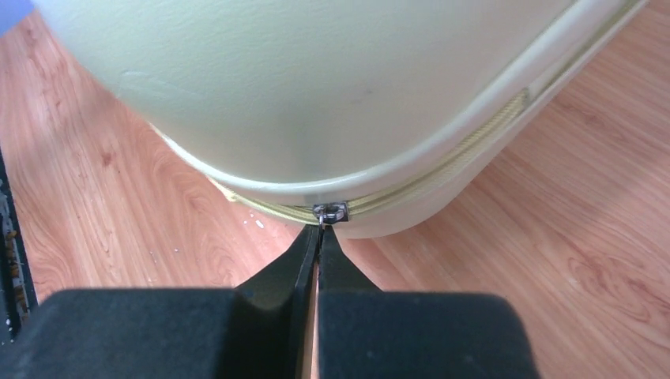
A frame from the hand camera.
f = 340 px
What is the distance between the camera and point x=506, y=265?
roughly 0.215 metres

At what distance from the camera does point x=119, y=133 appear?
roughly 0.357 metres

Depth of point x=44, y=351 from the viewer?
roughly 0.030 metres

